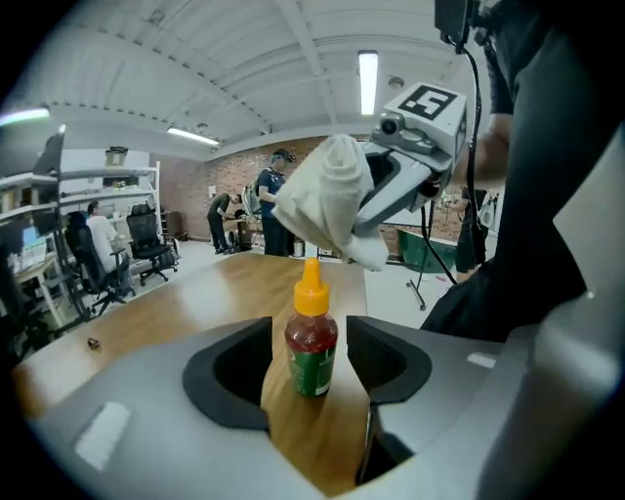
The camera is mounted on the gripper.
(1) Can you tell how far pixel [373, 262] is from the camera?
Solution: 14.7 cm
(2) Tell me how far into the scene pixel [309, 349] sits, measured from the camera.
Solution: 12.2 cm
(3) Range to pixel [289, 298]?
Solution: 37.2 cm
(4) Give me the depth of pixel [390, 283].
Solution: 195.4 cm
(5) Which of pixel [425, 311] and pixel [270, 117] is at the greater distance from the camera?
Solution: pixel [270, 117]
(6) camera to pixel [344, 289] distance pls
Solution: 42.6 cm
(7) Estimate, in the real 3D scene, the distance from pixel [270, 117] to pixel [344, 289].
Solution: 379.8 cm
